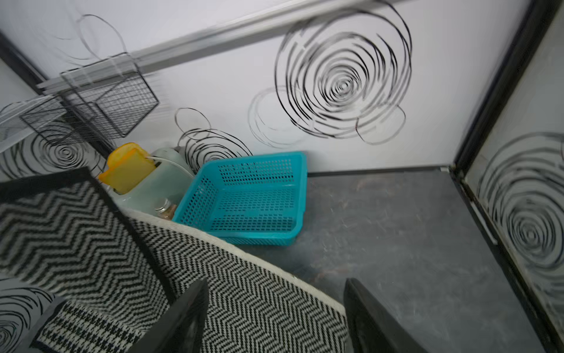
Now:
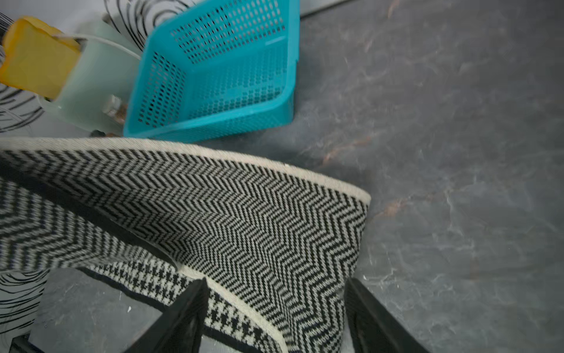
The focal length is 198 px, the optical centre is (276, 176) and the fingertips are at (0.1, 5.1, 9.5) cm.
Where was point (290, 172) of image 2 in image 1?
[296, 283]
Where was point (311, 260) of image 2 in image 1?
out of view
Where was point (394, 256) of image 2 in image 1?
out of view
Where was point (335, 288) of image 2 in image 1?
out of view
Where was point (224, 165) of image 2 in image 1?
[248, 266]
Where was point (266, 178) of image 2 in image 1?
[276, 284]
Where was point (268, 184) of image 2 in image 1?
[277, 290]
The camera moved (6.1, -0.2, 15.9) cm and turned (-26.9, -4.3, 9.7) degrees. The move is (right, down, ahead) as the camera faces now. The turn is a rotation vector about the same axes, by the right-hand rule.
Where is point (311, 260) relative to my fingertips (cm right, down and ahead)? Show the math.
Match in image 1: out of view, so can't triangulate
Depth by eye ~ 27.6 cm
Right of the camera ~ 4.9 cm
Down from the camera ~ 11.0 cm
From the fingertips = (right, down, depth) - fingertips = (4.9, 11.0, 27.6) - (0.1, 5.1, 9.5) = (4.8, 5.9, 18.1) cm
Would the fingertips close on that exact spot? no
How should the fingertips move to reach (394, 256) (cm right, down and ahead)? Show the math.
Match in image 1: out of view, so can't triangulate
Depth by eye ~ 25.3 cm
Right of the camera ~ 15.1 cm
Down from the camera ~ 9.6 cm
From the fingertips = (right, down, depth) - fingertips = (15.1, 9.6, 25.3) - (0.1, 5.1, 9.5) = (15.0, 4.5, 15.8) cm
Would the fingertips close on that exact spot? no
